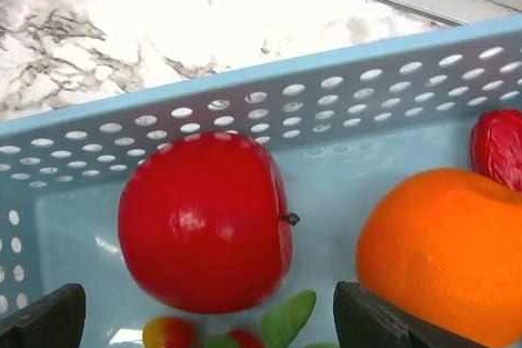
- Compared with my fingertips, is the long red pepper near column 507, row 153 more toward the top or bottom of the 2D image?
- Top.
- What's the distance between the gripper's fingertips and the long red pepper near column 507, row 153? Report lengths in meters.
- 0.153 m.
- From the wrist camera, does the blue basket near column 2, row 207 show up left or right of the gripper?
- Left.
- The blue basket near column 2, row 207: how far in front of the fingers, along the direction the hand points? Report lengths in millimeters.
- 72 mm.
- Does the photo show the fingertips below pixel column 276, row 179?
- Yes.
